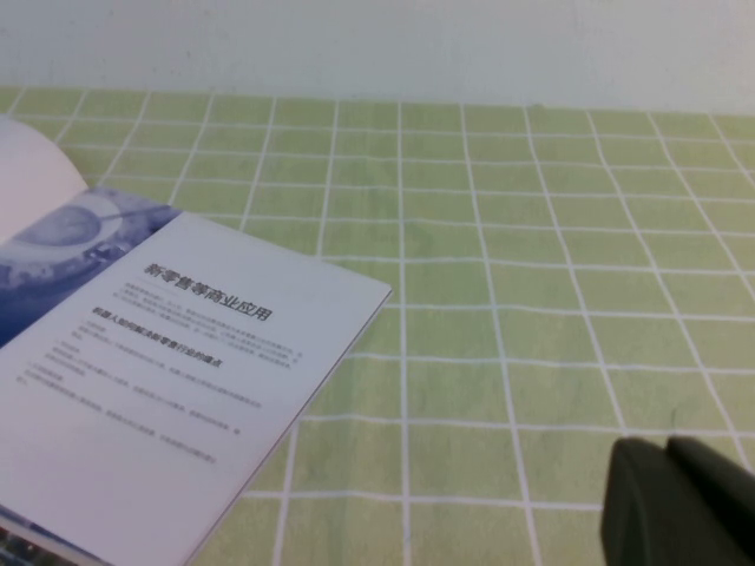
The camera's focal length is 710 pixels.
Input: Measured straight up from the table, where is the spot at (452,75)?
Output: 0.025 m
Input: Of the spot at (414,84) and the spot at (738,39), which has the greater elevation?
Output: the spot at (738,39)
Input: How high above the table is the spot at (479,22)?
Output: 0.066 m
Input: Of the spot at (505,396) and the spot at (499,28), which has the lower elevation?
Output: the spot at (505,396)
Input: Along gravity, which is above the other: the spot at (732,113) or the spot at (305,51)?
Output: the spot at (305,51)
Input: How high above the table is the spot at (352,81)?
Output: 0.016 m
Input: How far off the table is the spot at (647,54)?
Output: 0.048 m
